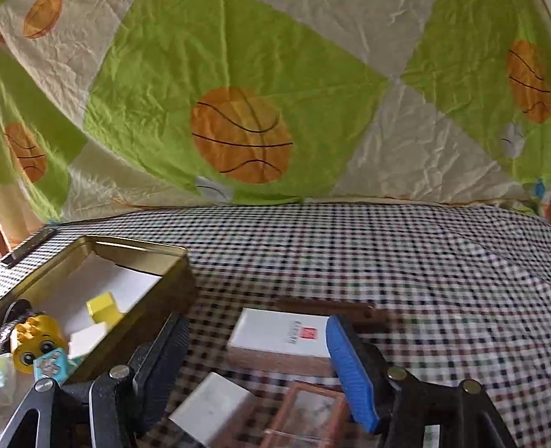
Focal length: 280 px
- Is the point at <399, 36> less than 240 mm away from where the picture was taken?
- no
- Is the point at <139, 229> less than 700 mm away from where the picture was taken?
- yes
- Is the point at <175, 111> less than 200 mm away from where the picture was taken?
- no
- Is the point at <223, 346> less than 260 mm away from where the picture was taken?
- yes
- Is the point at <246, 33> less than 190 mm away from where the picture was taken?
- no
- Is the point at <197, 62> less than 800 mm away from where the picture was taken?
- yes
